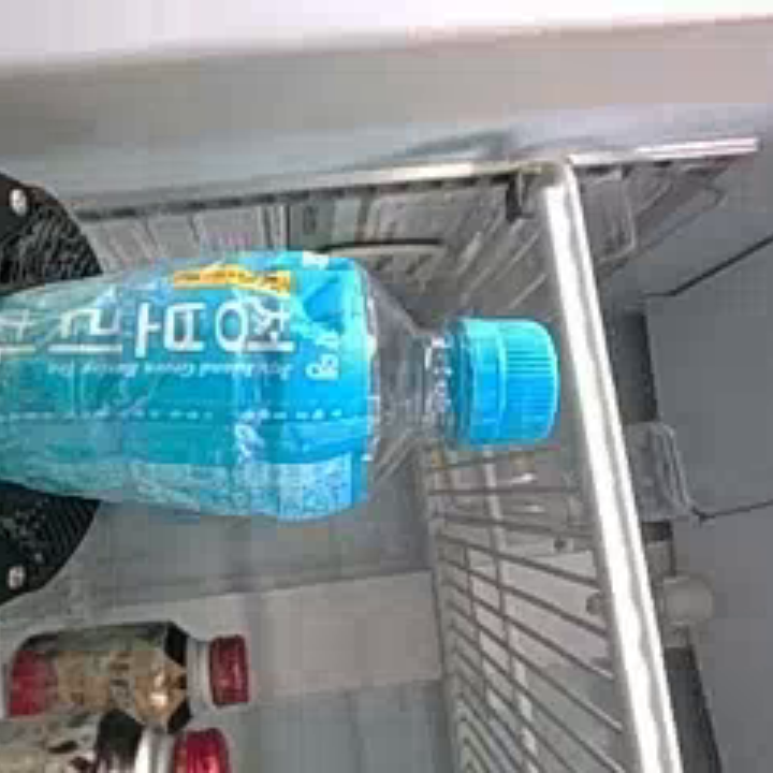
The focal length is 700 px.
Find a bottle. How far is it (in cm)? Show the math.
Pixel: (136, 668)
Endpoints: (14, 663), (245, 683)
Size in the image = sqrt((245 - 14)^2 + (683 - 663)^2) = 232 px
Real size: about 12.6 cm
Distance = focal length * real size / size in the image = 700 * 12.6 / 232 = 38.0 cm
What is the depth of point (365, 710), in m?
0.55
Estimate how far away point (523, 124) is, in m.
0.25
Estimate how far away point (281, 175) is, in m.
0.27
